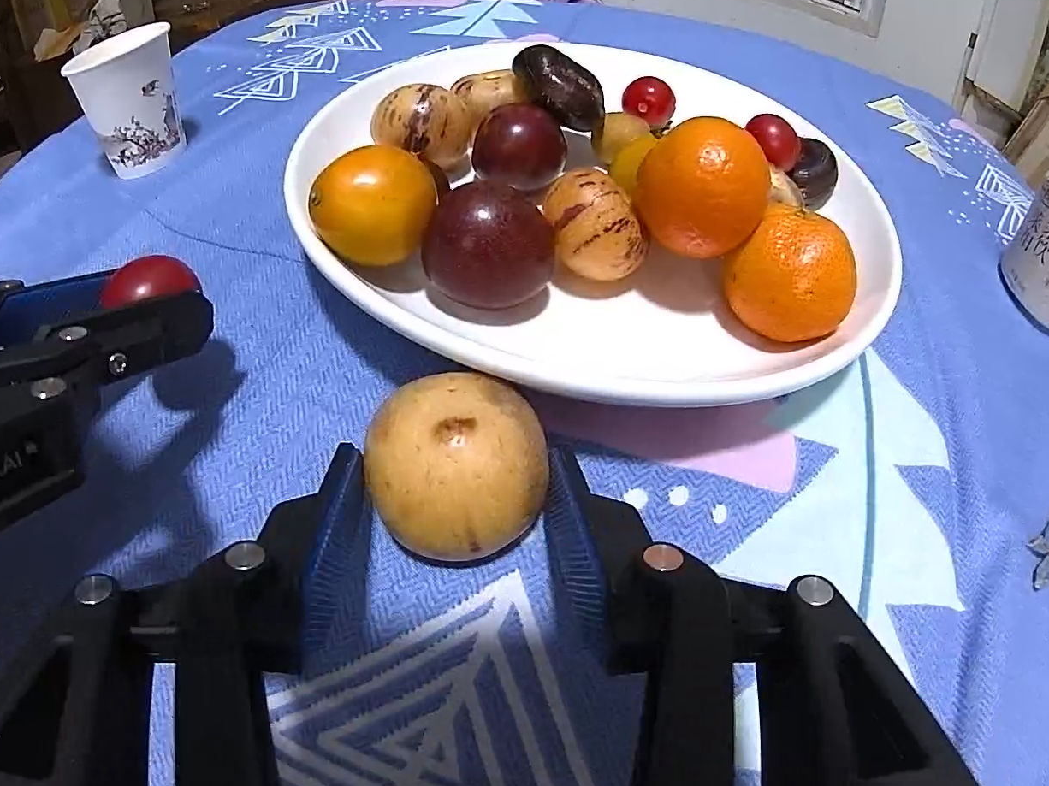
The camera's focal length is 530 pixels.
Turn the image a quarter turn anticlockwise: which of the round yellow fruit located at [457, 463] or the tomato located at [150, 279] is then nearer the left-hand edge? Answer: The tomato.
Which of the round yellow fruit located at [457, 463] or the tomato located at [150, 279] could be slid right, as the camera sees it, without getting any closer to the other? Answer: The round yellow fruit.
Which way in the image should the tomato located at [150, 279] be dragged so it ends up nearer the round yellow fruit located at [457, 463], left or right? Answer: Right.
